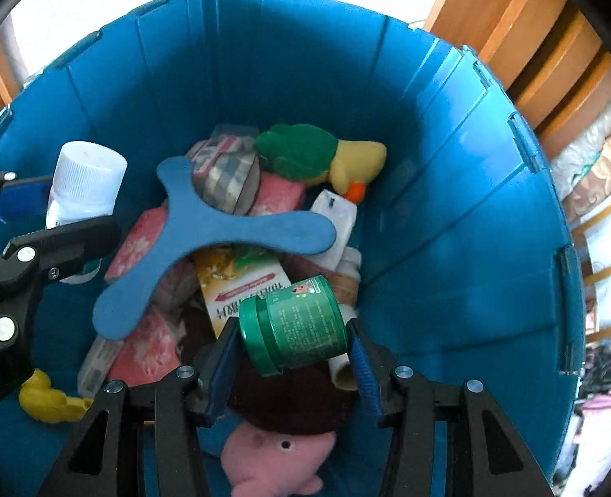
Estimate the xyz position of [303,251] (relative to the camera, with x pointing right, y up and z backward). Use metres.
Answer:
(-0.002, -0.002, -0.227)

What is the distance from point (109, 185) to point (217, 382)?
0.082 metres

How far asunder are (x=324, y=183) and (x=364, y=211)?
0.256 ft

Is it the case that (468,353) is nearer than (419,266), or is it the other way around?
(468,353)

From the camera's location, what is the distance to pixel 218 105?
0.368 meters

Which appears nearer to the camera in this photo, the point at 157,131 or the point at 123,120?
the point at 123,120

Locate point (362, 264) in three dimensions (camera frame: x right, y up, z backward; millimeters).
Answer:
(79, -22, -343)

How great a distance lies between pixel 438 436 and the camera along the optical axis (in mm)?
106

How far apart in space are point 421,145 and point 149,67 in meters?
0.340

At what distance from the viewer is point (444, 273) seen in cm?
17.2

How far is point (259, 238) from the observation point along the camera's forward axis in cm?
23.2

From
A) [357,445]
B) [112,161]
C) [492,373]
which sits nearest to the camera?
[112,161]

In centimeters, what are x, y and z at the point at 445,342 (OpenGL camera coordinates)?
(9.7, -6.3, -14.4)

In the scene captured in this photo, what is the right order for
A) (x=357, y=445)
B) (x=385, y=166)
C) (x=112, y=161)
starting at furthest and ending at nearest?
(x=385, y=166)
(x=357, y=445)
(x=112, y=161)

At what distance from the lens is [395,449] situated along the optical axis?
0.044 metres

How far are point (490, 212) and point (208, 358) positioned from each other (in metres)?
0.184

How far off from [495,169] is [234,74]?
0.374m

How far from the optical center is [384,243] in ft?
0.984

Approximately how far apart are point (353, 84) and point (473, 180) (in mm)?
234

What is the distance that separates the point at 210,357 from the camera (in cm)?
7.9

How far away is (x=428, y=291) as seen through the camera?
0.185 m

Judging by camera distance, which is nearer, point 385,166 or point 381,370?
point 381,370

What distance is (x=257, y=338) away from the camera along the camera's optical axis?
0.093m
